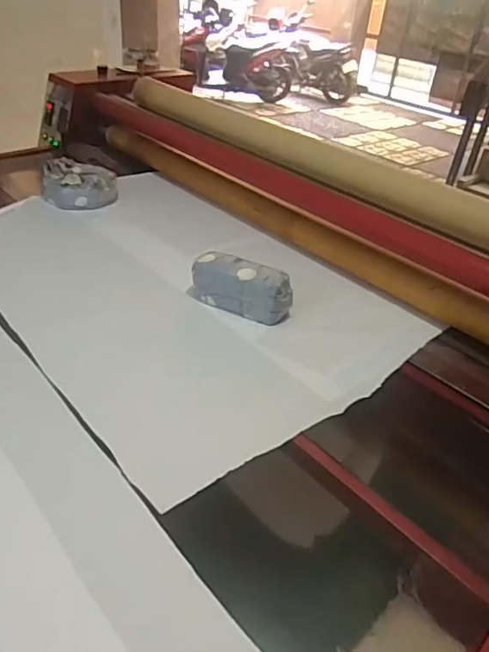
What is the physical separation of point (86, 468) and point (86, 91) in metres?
1.84

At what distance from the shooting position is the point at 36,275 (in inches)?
53.56

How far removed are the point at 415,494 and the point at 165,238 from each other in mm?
1001

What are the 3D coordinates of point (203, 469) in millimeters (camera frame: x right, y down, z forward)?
(-83, 287, 1038)

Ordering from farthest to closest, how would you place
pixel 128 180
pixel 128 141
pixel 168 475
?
pixel 128 141, pixel 128 180, pixel 168 475

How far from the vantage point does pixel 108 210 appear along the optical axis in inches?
67.06

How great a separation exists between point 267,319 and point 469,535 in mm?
763

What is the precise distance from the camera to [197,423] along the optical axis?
3.579ft

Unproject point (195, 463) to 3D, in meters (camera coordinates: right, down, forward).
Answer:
(-0.099, 0.277, 1.046)

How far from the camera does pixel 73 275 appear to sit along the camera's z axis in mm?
1380

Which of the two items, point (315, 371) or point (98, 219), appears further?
point (98, 219)

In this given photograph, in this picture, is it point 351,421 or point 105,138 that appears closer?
point 351,421

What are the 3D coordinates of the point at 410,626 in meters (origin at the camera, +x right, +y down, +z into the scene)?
(0.356, 0.644, 1.128)

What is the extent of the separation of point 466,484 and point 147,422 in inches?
32.64

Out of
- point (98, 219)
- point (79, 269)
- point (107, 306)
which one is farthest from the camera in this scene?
point (98, 219)

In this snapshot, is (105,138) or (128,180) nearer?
(128,180)

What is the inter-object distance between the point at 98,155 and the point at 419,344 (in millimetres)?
1553

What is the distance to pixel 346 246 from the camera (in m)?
1.53

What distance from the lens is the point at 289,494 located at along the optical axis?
1701mm

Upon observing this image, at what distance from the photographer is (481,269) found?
128.0 cm

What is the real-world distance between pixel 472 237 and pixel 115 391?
943 millimetres

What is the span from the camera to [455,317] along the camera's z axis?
4.090 ft

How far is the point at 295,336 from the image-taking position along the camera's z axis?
1.19 m
